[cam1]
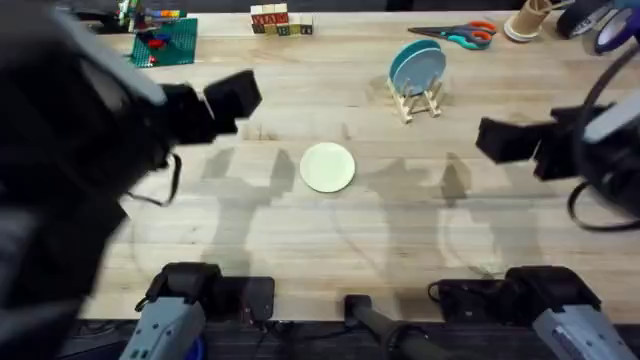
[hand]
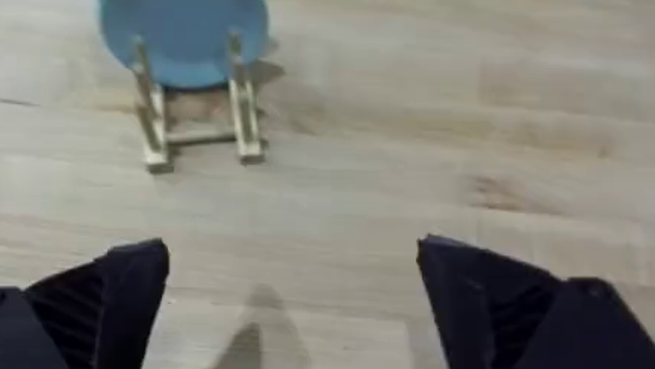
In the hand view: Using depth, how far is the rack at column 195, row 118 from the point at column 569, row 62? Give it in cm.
Approximately 31.4 cm.
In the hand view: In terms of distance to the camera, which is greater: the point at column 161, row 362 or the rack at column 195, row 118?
The rack at column 195, row 118 is further away.
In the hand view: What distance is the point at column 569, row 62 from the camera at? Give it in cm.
I'd estimate 48.5 cm.
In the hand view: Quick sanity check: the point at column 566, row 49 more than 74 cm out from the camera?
No.
